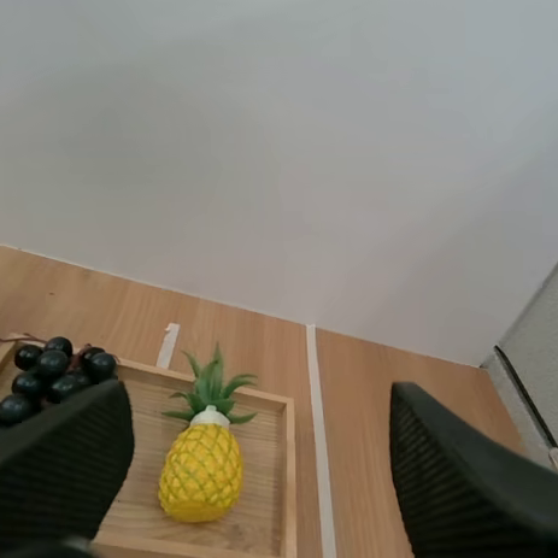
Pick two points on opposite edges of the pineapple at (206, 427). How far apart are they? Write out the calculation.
Actual size ≈ 12.6 cm
Opposite edges: (189, 521), (220, 355)
Size in the image = √((220 - 189)² + (521 - 355)²) = 169 px
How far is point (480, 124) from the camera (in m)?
0.484
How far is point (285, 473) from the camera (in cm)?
39.1
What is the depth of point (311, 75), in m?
0.445
